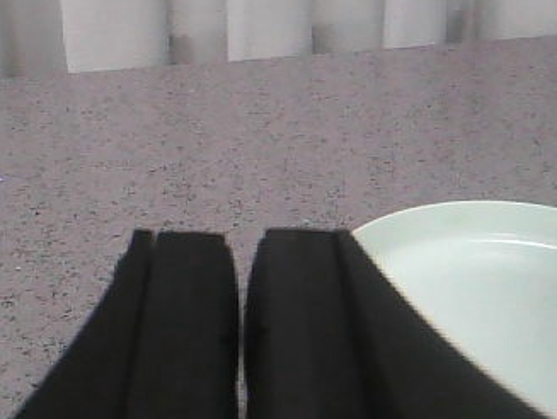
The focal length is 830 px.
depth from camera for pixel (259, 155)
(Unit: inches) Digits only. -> 21.5
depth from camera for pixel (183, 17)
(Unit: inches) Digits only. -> 28.2
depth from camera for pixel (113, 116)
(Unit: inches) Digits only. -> 23.9
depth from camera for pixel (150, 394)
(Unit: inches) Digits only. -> 3.2
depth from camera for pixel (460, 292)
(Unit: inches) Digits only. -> 16.2
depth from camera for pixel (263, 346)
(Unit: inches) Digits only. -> 3.7
